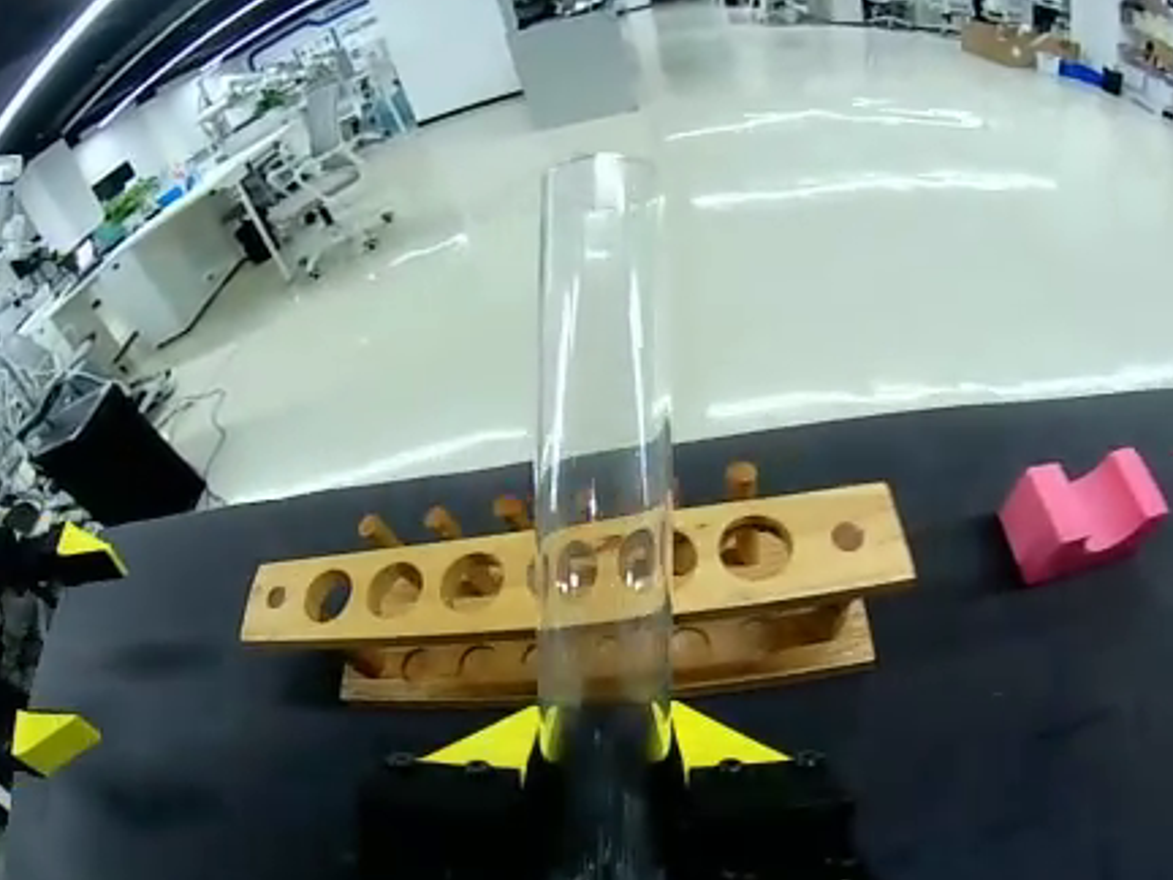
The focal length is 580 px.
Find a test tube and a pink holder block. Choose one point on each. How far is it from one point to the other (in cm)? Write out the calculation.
Test tube: pixel (606, 473), depth ≈ 9.7 cm
Pink holder block: pixel (1065, 522), depth ≈ 19.0 cm
Gap across the image ≈ 19.1 cm
Depth gap = 19.0 − 9.7 = 9.3 cm
Total distance = √(gap across the image² + depth gap²) = √(19.1² + 9.3²) = 21.2 cm
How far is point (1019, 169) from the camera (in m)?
2.016
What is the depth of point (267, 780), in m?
0.228
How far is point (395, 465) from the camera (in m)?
1.516
